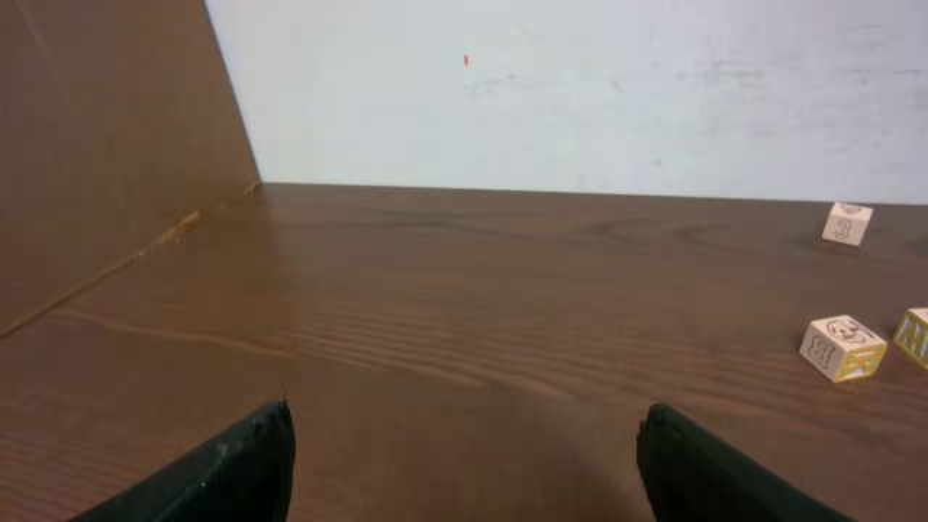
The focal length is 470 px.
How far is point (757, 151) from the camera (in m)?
0.523
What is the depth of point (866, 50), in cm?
45.2
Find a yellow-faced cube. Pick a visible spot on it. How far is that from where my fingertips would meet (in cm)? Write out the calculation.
Where the fingertips would meet: at (462, 428), depth: about 9.5 cm
Yellow-faced cube: at (843, 348), depth: about 29.7 cm
Ahead = object depth - fingertip depth = 29.7 - 9.5 = 20.2 cm
Right of the fingertips: about 24.1 cm
Down from the fingertips: about 2.1 cm
Straight-line distance = sqrt(ahead^2 + right^2 + down^2) = sqrt(20.2^2 + 24.1^2 + 2.1^2) = 31.5 cm
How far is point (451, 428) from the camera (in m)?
0.304
